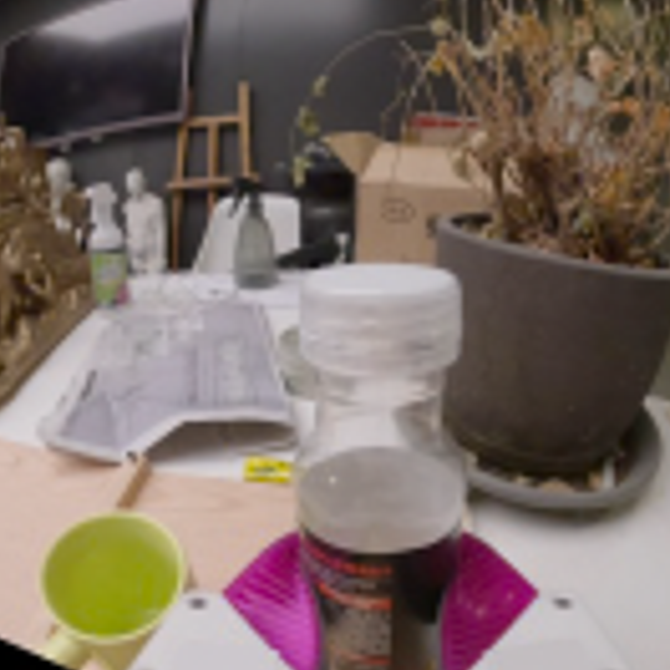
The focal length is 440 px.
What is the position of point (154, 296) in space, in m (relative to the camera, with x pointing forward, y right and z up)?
(0.745, -0.323, 0.070)

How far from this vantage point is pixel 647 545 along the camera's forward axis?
261mm

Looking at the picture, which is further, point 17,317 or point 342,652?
point 17,317

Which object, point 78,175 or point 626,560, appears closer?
point 626,560

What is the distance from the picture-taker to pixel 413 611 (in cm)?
10.2

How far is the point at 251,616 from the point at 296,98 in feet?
7.834

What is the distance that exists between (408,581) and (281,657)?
1.52 inches

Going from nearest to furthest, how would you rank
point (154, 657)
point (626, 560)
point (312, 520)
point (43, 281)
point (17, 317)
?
point (154, 657) → point (312, 520) → point (626, 560) → point (17, 317) → point (43, 281)

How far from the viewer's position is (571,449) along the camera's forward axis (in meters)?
0.310

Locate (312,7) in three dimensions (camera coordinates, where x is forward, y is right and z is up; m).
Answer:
(1.872, -0.178, 1.744)

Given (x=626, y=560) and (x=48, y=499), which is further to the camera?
(x=48, y=499)

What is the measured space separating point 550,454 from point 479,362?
0.099 m

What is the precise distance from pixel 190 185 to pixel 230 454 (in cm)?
213.9

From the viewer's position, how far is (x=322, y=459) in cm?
10.0

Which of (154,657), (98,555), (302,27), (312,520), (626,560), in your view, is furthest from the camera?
(302,27)

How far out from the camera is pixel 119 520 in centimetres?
19.0

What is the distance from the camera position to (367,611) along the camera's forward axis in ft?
0.331

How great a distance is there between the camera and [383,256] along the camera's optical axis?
67.2 cm

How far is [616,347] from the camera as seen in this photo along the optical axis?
0.849 ft

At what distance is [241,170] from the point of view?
2223mm

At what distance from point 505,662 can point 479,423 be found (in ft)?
0.942

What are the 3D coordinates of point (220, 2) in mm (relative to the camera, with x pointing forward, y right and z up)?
(1849, -689, 1832)

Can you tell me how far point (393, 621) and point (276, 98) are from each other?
2400 millimetres
